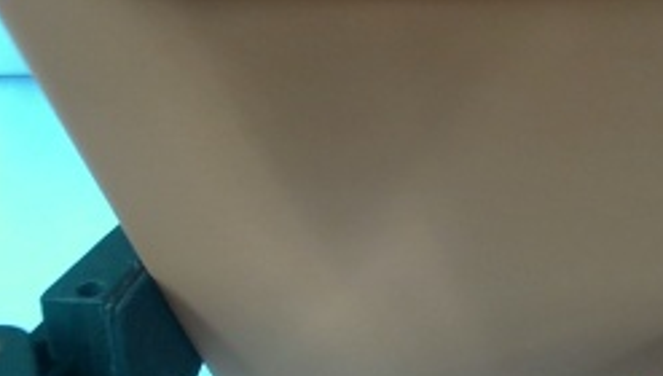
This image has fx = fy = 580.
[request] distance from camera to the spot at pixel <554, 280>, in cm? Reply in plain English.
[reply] The spot at pixel <554, 280> is at a depth of 6.5 cm.
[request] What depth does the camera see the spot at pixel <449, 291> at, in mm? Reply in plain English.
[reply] The depth of the spot at pixel <449, 291> is 68 mm.
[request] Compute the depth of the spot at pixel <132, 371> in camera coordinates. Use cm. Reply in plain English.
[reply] The camera sees the spot at pixel <132, 371> at a depth of 7.1 cm.
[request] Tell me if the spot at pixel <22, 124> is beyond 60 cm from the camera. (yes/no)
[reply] no
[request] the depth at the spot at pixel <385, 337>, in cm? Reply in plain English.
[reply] From where the picture was taken, the spot at pixel <385, 337> is about 7.6 cm away.
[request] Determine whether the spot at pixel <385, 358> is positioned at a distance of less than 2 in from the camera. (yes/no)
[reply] no
